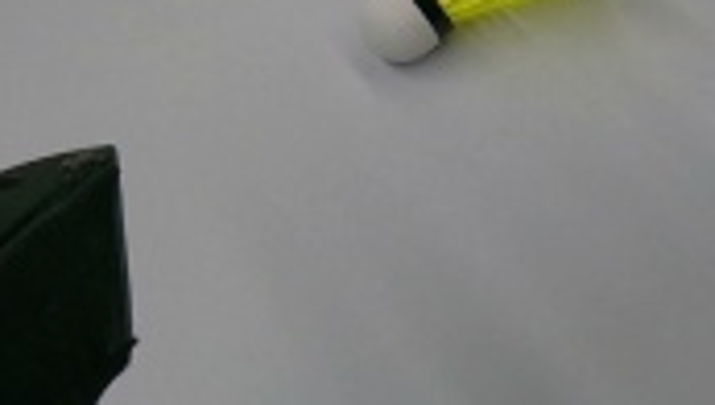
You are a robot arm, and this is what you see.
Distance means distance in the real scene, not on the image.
how far the spot at (394, 386) from the spot at (696, 55)

Approximately 0.142 meters

Next: the spot at (394, 386) or the spot at (307, 30), which is closer to the camera?

The spot at (394, 386)

From the camera's point of view, is the spot at (696, 55) or the spot at (617, 307) farther away?

The spot at (696, 55)

The spot at (258, 68) is less than 0.2 meters from camera, true?

No

What's the range from the camera to the spot at (18, 76)?

Approximately 0.303 meters

Tell me the distance from the viewpoint to the spot at (307, 208).

Approximately 0.264 meters

